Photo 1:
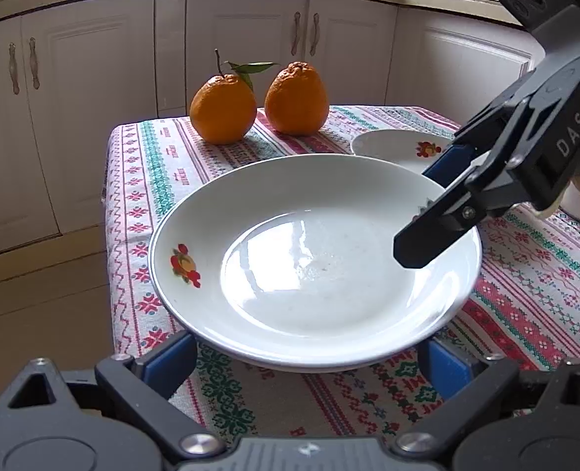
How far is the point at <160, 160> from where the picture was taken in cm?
Close to 36.5 cm.
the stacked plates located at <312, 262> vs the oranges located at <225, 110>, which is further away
Farther: the oranges
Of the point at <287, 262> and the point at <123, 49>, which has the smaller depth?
It looks like the point at <287, 262> is nearer.
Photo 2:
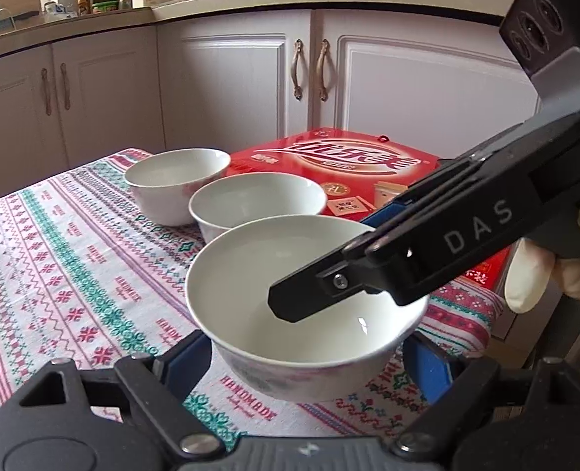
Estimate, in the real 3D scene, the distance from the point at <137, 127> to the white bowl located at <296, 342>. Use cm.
Somewhere around 118.5 cm.
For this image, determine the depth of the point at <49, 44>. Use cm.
It's 78.2 cm away.
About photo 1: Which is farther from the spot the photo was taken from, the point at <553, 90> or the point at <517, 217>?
The farther one is the point at <517, 217>.
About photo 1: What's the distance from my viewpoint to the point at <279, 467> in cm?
The point at <279, 467> sits about 5.2 cm away.
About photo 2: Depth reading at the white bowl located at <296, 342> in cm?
Close to 17.1 cm.
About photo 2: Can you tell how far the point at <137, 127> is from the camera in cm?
Roughly 114.7 cm from the viewpoint.
